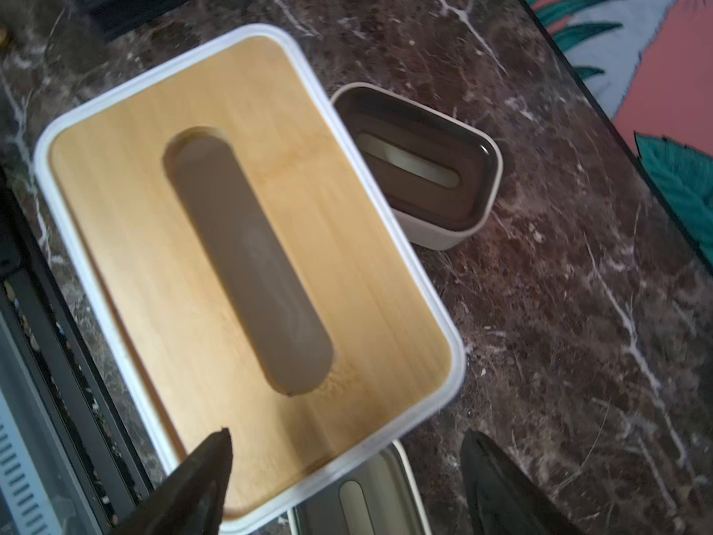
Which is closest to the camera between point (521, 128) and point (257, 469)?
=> Point (257, 469)
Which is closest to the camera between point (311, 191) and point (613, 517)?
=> Point (311, 191)
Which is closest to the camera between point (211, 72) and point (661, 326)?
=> Point (211, 72)
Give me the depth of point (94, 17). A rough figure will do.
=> 0.37 m
